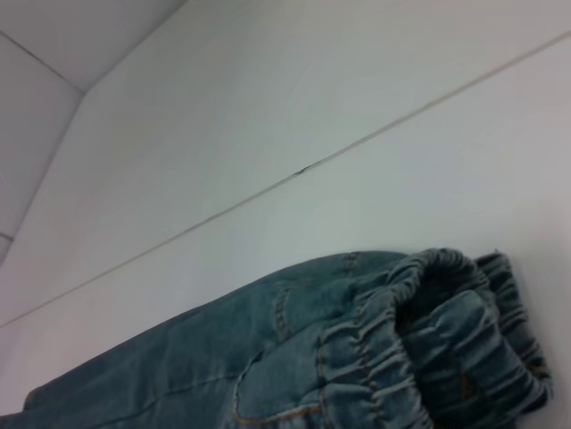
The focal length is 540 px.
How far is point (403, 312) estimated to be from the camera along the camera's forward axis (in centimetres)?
22.6

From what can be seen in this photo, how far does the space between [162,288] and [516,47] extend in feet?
1.145

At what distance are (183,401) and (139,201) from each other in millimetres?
339

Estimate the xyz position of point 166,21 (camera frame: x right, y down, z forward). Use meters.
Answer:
(-0.234, -0.366, 1.027)

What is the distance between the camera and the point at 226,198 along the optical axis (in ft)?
1.659

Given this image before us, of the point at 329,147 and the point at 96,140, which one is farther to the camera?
the point at 96,140

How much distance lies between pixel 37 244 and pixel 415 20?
0.677 meters

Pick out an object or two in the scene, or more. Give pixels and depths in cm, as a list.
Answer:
- gathered waist (428, 339): 21.1 cm

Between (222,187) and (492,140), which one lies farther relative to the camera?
(222,187)

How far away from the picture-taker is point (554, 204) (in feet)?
0.887

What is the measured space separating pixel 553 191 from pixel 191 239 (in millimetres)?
330

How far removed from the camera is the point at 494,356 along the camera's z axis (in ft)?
0.667

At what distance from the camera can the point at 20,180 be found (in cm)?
101.4

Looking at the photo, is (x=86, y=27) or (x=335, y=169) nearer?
(x=335, y=169)

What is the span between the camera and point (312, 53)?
540 millimetres

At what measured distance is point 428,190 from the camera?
0.333 meters

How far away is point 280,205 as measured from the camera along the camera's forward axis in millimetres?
437

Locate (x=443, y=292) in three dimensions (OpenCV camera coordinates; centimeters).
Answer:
(7.0, 3.5, 24.8)
